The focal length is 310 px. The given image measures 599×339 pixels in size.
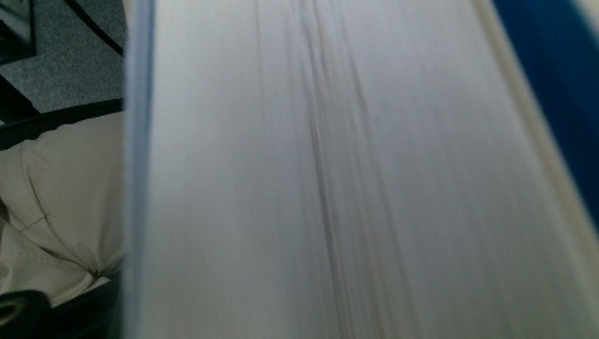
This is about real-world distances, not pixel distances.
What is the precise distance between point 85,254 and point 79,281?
0.031m

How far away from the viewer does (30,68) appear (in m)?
1.071

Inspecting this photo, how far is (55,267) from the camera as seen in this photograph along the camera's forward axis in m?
0.337

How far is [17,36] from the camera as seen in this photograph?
105.8 centimetres

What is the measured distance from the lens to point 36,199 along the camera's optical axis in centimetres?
34.5

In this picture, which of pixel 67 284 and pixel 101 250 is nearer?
pixel 67 284

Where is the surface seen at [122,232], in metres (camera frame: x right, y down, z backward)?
(-0.225, 0.080, -0.388)

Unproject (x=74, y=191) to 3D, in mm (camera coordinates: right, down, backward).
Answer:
(-267, 27, -362)

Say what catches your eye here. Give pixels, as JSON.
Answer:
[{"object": "pages", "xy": [318, 170]}]

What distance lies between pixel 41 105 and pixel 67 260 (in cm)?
95.3

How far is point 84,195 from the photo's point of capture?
366 millimetres

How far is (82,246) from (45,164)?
4.18 inches

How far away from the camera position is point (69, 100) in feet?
3.375

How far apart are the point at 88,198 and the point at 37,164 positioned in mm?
68

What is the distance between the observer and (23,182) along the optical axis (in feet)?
1.134

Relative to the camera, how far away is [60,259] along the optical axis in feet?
1.149
